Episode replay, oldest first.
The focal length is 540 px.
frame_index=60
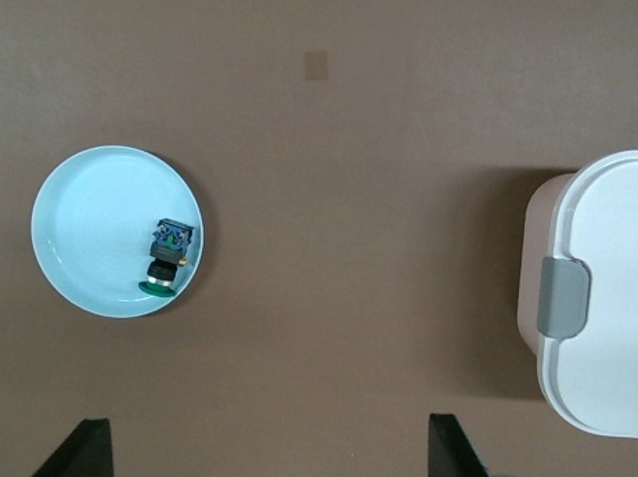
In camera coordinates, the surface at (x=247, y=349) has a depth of 0.602 meters.
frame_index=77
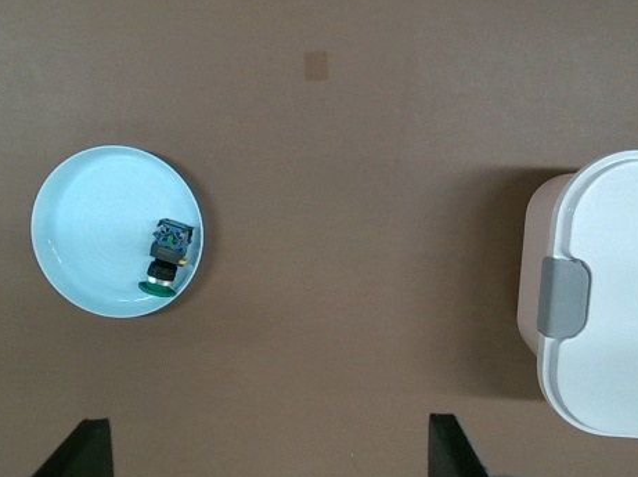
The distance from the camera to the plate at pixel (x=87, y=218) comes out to 0.578 meters.
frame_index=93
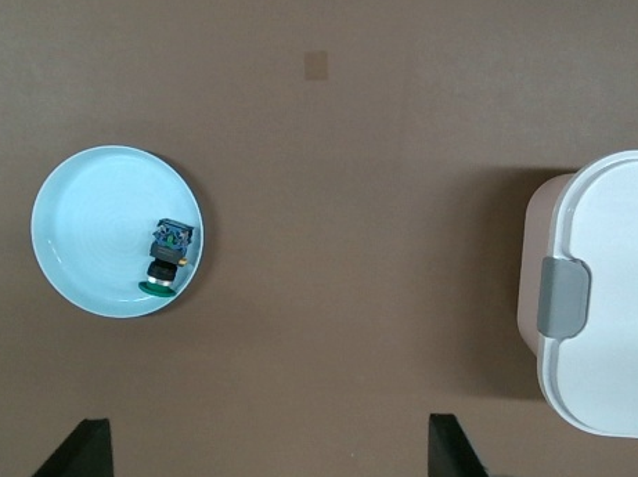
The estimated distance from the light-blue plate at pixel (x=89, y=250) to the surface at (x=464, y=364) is 0.434 meters.
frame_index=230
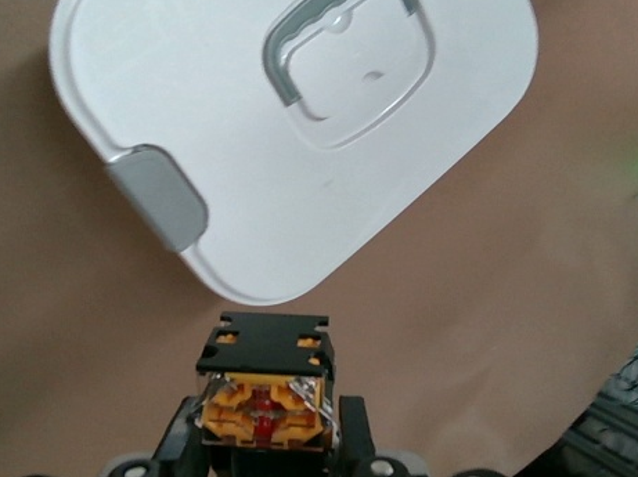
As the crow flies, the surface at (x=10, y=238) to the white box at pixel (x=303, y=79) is 0.261 meters.
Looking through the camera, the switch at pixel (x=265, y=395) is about 0.137 meters away.
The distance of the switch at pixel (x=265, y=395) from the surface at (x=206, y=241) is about 0.206 meters.
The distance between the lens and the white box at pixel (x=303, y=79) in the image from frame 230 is 0.344 meters.
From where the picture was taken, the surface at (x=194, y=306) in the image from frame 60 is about 0.595 meters away.
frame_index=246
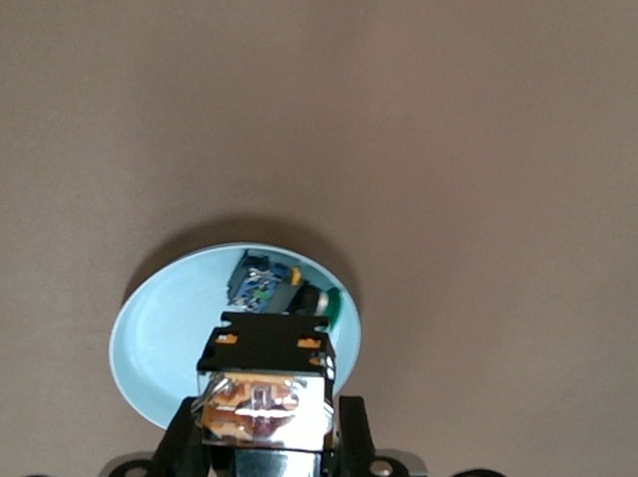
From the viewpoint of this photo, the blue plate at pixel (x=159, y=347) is 0.406 meters away.
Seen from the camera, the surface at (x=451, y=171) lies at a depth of 0.386 meters.
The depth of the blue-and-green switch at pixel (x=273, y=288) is 0.368 meters.
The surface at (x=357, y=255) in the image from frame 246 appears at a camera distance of 0.404 meters.
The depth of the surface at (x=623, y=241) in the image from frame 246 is 0.451 meters.
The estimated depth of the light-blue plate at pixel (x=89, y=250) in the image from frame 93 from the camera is 0.585 meters.
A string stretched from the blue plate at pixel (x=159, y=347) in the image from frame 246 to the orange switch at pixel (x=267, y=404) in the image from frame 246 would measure 0.290 meters.
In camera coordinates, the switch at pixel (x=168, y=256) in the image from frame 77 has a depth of 0.554 meters.
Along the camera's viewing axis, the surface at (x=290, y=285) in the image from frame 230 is 0.368 meters out.
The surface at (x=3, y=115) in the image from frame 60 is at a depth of 0.564 meters.
